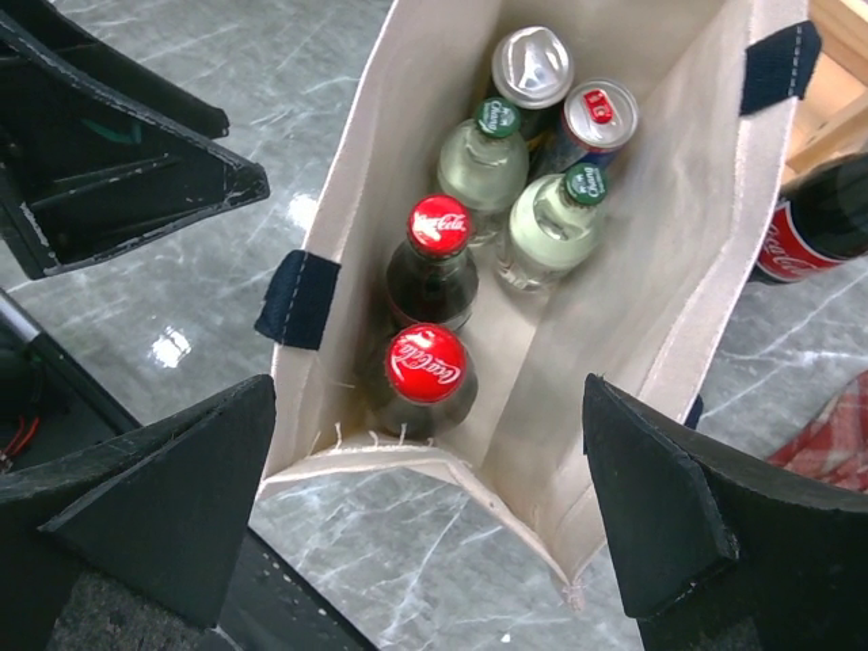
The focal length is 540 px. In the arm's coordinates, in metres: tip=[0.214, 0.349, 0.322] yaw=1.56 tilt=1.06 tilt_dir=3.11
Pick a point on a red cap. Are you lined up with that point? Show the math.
Red cap: at (426, 358)
Where the gripper would land if lowered vertically: (425, 393)
Error right in the picture ≈ 0.001 m
Error up in the picture ≈ 0.011 m
Picture right, in the arm's axes = (cos(yaw), sin(yaw)) = (cos(1.56), sin(1.56)) = (0.011, 1.000)
Picture up, in the arm's axes = (-sin(yaw), cos(yaw)) = (-1.000, 0.011)
Move = error right × picture right + error up × picture up = 0.001 × (0.011, 1.000) + 0.011 × (-1.000, 0.011) = (-0.011, 0.001) m
Target = tip + move = (0.214, 0.349) + (-0.011, 0.001) = (0.203, 0.350) m
Distance to move = √((-0.011)² + 0.001²) = 0.011 m
Lined up (within 0.02 m)? 0.011 < 0.02, so yes
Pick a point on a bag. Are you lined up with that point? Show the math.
Bag: at (638, 319)
Where the gripper would land if lowered vertically: (425, 393)
Error right in the picture ≈ 0.119 m
Error up in the picture ≈ 0.046 m
Picture right, in the arm's axes = (cos(yaw), sin(yaw)) = (cos(1.56), sin(1.56)) = (0.011, 1.000)
Picture up, in the arm's axes = (-sin(yaw), cos(yaw)) = (-1.000, 0.011)
Move = error right × picture right + error up × picture up = 0.119 × (0.011, 1.000) + 0.046 × (-1.000, 0.011) = (-0.045, 0.120) m
Target = tip + move = (0.214, 0.349) + (-0.045, 0.120) = (0.169, 0.469) m
Distance to move = √((-0.045)² + 0.120²) = 0.128 m
Lined up (within 0.02 m)? 0.128 ≥ 0.02, so no
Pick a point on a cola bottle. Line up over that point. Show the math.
Cola bottle: at (818, 231)
Where the gripper would land if lowered vertically: (425, 393)
Error right in the picture ≈ 0.228 m
Error up in the picture ≈ 0.099 m
Picture right, in the arm's axes = (cos(yaw), sin(yaw)) = (cos(1.56), sin(1.56)) = (0.011, 1.000)
Picture up, in the arm's axes = (-sin(yaw), cos(yaw)) = (-1.000, 0.011)
Move = error right × picture right + error up × picture up = 0.228 × (0.011, 1.000) + 0.099 × (-1.000, 0.011) = (-0.096, 0.229) m
Target = tip + move = (0.214, 0.349) + (-0.096, 0.229) = (0.118, 0.578) m
Distance to move = √((-0.096)² + 0.229²) = 0.248 m
Lined up before the move (within 0.02 m)? 0.248 ≥ 0.02, so no
